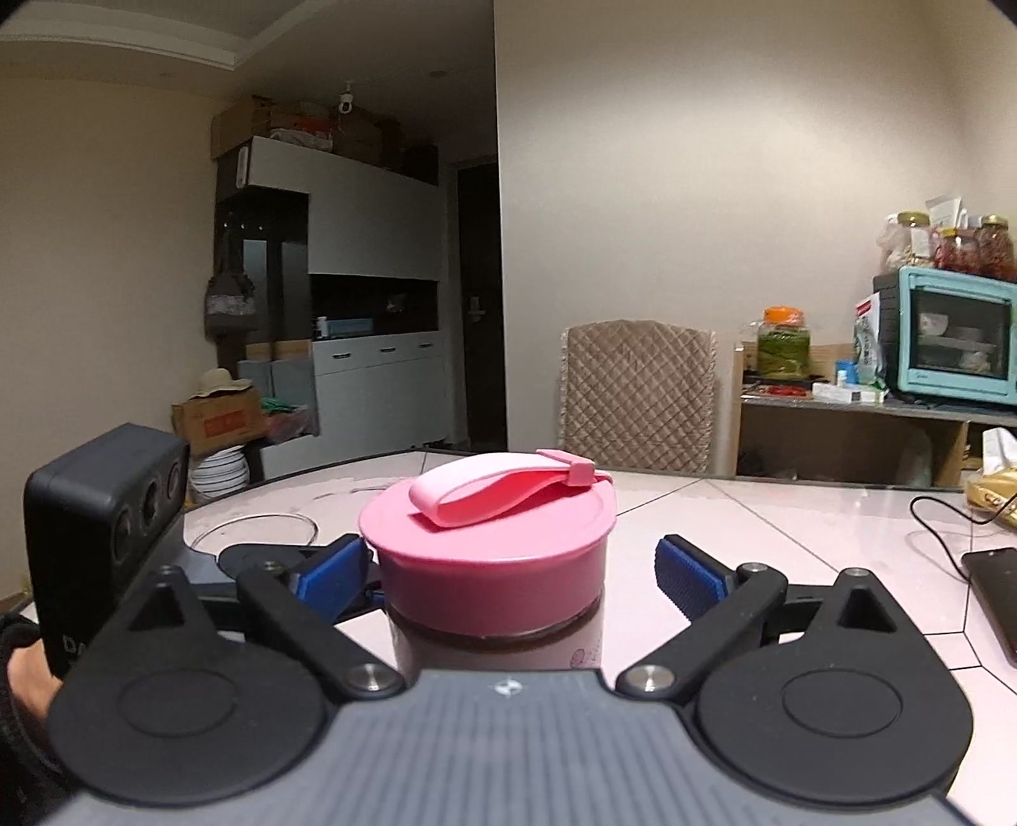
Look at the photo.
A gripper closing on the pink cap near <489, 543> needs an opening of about 0.063 m.
